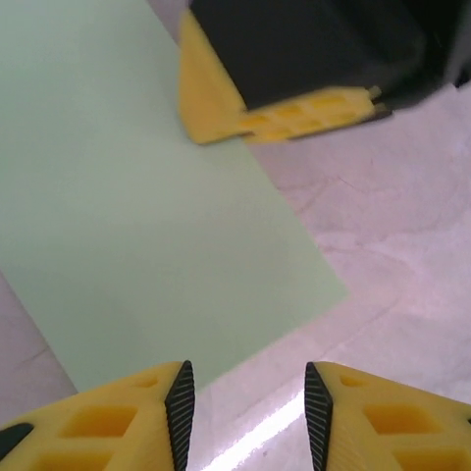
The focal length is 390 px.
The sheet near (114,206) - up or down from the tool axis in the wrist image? up
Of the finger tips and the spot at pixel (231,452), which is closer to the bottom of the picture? the spot at pixel (231,452)
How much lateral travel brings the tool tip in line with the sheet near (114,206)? left 0.055 meters
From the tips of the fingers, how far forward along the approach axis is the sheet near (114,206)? 0.081 meters
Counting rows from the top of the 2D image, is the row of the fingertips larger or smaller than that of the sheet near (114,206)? larger
